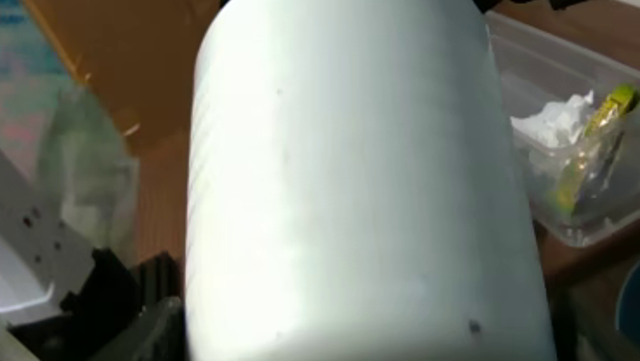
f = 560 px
Prompt: Can you tell how far the spot at (509, 158) is from the camera? In millimetres, please.
Response: Approx. 104 millimetres.

Prompt: Depth of the spot at (150, 169) from the viewer? In millimetres, please.
Response: Approx. 955 millimetres.

Prompt: Say how far the spot at (150, 169) is from the spot at (590, 131). In millimetres, please.
Response: Approx. 698 millimetres.

